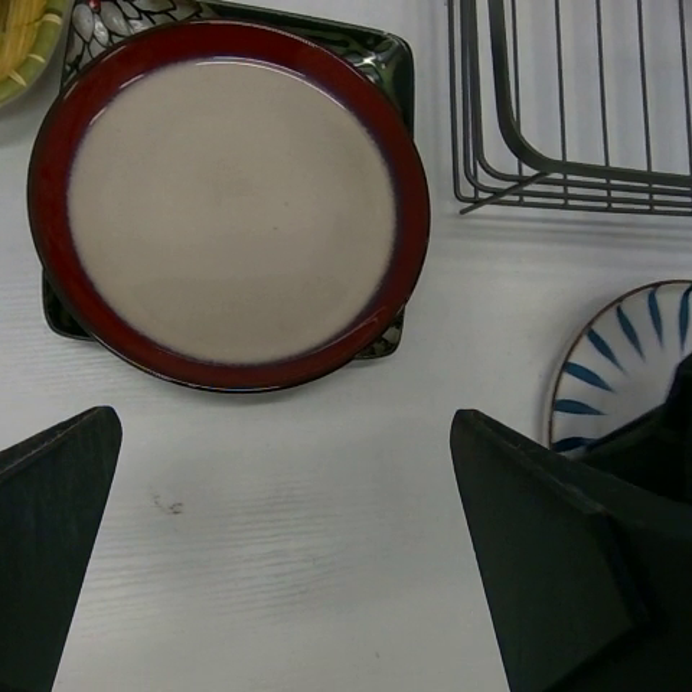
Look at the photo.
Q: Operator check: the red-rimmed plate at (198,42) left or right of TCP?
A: left
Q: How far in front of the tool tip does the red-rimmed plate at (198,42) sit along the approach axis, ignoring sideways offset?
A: 233 mm
